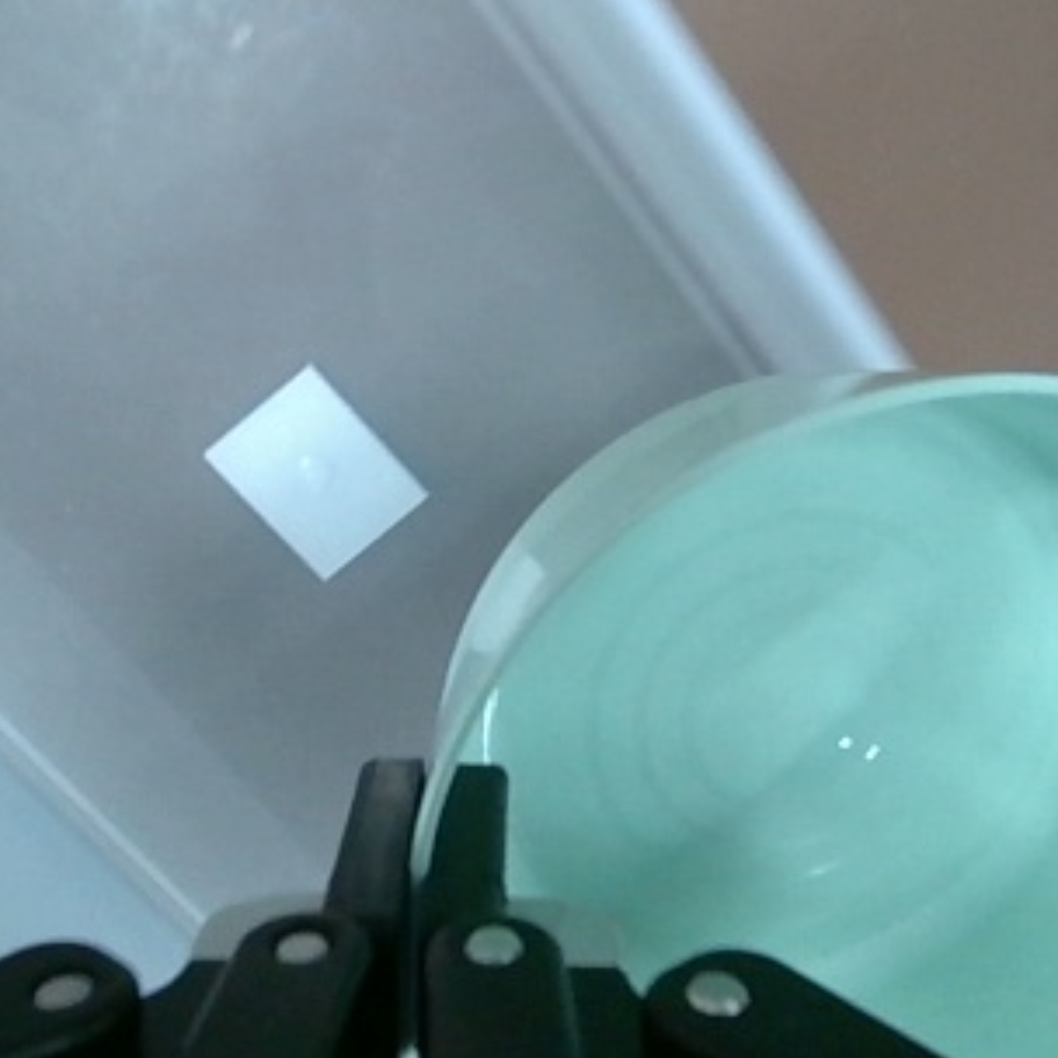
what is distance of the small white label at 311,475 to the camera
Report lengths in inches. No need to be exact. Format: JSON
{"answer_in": 13}
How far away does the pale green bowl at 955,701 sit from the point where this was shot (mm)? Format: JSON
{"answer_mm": 194}
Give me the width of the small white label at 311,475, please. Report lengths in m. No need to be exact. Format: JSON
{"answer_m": 0.05}
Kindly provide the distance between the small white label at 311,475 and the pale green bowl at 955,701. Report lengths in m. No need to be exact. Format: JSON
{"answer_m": 0.19}
